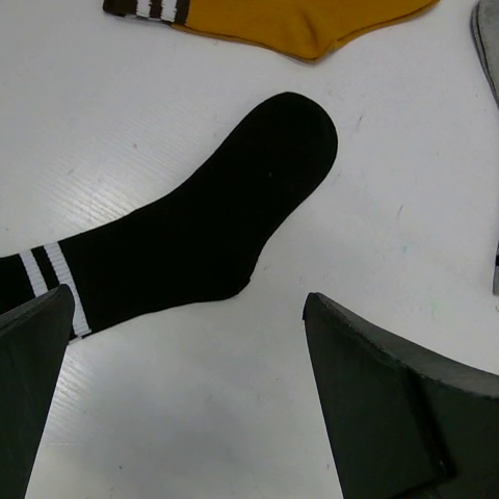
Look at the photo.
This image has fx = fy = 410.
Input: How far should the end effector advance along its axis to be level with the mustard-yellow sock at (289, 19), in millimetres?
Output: 295 millimetres
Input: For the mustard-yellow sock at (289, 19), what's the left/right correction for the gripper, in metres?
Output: Right by 0.075 metres
